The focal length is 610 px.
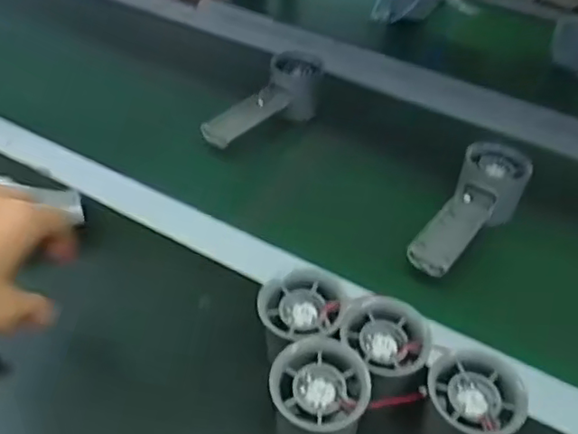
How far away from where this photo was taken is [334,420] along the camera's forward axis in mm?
340

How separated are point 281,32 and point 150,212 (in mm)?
402

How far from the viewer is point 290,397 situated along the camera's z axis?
1.146 feet

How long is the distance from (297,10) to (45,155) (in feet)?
2.367

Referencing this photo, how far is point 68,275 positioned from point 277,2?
2.740 ft

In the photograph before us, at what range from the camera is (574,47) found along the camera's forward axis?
780 mm

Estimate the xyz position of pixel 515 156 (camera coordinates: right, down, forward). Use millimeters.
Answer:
(200, -53, 538)

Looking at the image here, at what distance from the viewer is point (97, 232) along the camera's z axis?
0.491m

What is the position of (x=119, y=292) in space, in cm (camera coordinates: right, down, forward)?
(-13.2, 5.9, 48.2)

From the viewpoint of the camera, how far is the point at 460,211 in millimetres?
513

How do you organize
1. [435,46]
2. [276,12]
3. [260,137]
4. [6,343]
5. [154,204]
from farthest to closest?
[276,12], [435,46], [260,137], [154,204], [6,343]

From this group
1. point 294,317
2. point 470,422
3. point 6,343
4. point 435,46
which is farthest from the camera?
point 435,46

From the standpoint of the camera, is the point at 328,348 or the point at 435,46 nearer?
the point at 328,348

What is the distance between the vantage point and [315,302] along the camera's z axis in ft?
1.314

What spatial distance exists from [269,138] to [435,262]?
22.6 centimetres

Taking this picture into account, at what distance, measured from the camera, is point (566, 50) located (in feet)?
2.570

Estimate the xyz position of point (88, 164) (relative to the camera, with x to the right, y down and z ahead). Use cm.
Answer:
(-18.3, -4.8, 56.4)

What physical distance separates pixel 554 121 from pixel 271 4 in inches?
25.09

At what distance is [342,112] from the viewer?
0.700 metres

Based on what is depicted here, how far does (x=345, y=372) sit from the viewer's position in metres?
0.362

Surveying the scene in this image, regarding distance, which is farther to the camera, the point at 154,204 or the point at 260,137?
the point at 260,137

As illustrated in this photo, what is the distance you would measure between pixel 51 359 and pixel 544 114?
0.587m
